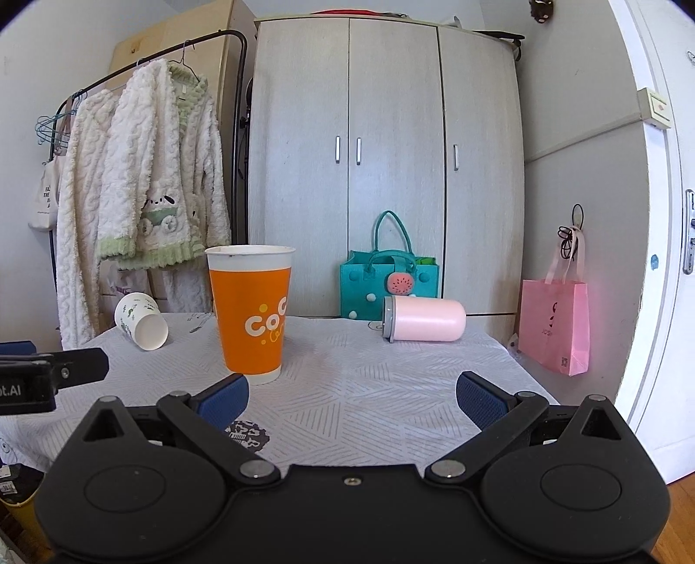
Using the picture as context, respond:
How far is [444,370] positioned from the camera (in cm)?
35.7

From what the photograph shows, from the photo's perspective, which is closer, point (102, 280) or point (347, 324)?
point (347, 324)

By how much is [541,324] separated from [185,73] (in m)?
1.405

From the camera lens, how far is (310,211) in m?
1.078

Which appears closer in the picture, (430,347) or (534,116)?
(430,347)

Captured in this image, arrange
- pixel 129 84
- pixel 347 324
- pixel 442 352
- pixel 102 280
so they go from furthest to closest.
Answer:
pixel 102 280, pixel 129 84, pixel 347 324, pixel 442 352

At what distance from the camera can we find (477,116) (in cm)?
101.5

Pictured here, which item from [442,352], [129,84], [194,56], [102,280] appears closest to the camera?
[442,352]

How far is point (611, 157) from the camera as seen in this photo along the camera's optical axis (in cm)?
59.2

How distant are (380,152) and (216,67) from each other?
803 mm

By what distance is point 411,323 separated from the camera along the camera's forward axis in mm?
425

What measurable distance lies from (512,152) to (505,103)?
0.215m

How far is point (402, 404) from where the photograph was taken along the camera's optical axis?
0.286 metres

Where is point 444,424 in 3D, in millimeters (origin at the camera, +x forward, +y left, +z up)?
(252, -80, -102)

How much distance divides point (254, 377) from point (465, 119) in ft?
3.833

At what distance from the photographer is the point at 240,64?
742mm

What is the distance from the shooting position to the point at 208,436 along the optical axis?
0.068 meters

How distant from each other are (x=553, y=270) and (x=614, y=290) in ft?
0.844

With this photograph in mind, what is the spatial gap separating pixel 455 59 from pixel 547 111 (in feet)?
1.347

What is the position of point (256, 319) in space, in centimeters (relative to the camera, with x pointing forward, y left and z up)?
(29.2, 8.7, -1.5)

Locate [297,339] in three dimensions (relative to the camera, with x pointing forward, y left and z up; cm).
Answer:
(43.9, 7.1, -4.9)

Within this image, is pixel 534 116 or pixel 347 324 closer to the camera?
pixel 347 324

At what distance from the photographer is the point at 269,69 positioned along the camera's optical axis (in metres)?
0.935
